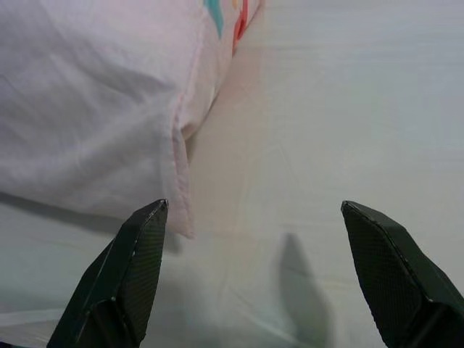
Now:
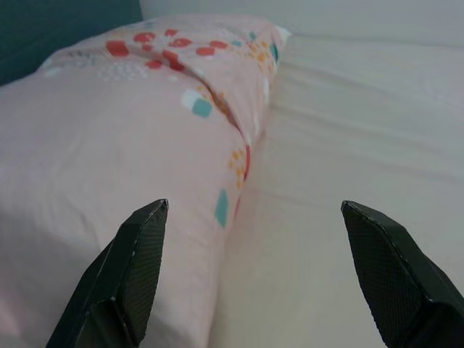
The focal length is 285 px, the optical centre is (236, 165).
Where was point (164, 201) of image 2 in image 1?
on the gripper
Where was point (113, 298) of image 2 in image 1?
on the gripper
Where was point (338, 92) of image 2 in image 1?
out of view
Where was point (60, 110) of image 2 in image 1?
out of view
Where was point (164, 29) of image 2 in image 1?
out of view
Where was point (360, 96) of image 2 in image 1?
out of view
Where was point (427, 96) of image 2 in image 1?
out of view
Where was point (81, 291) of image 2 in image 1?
on the gripper
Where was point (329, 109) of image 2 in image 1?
out of view
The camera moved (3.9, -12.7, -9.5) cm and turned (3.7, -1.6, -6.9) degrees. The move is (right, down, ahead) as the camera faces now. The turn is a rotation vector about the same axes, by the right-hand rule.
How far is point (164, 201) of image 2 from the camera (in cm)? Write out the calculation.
Match in image 1: it moves with the camera, so can't triangulate
Estimated depth ≈ 11.0 cm
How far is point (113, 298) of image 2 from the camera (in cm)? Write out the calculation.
Match in image 1: it moves with the camera, so can't triangulate
Estimated depth ≈ 6.3 cm
